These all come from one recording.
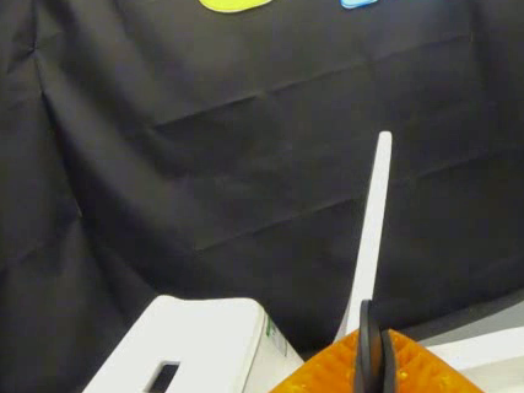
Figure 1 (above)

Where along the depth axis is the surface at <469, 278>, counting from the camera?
Seen from the camera, the surface at <469, 278> lies at a depth of 112.5 centimeters.
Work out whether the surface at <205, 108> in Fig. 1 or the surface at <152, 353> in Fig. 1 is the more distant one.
Between the surface at <205, 108> in Fig. 1 and the surface at <152, 353> in Fig. 1, the greater distance from the camera belongs to the surface at <205, 108> in Fig. 1.
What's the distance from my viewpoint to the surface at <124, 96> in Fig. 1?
The surface at <124, 96> in Fig. 1 lies at roughly 106.2 centimeters from the camera.
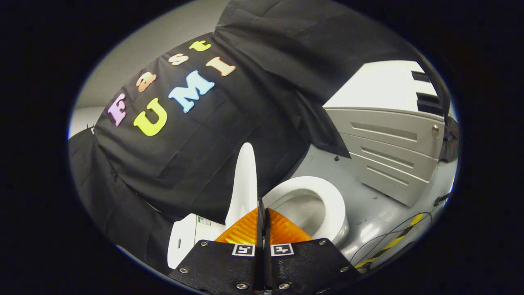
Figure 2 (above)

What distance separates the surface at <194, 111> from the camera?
Relative to the camera, the surface at <194, 111> sits at a depth of 95.1 centimeters.
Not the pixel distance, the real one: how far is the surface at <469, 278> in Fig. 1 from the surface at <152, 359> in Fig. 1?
From the surface at <469, 278> in Fig. 1 to the surface at <152, 359> in Fig. 1 it is 103.3 centimeters.
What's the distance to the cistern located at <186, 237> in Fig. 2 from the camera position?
The photo places the cistern located at <186, 237> in Fig. 2 at a depth of 32.2 centimeters.
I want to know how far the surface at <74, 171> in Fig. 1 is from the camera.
The surface at <74, 171> in Fig. 1 sits 105.3 centimeters from the camera.
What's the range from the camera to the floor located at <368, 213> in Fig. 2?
The floor located at <368, 213> in Fig. 2 lies at roughly 49.5 centimeters from the camera.
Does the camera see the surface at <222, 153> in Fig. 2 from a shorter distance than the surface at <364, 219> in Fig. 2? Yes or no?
no
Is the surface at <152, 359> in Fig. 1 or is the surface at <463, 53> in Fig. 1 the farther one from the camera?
For the surface at <152, 359> in Fig. 1 versus the surface at <463, 53> in Fig. 1, the deeper object is the surface at <463, 53> in Fig. 1.
